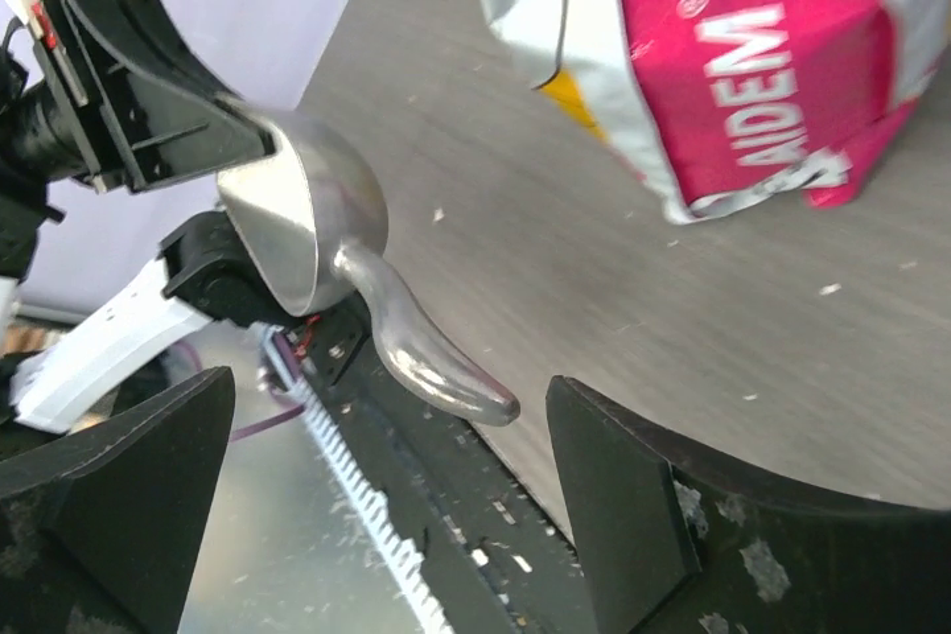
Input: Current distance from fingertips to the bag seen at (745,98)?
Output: 17.4cm.
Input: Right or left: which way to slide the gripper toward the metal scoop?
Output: Left.
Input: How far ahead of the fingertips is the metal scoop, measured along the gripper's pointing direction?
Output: 8.6cm.
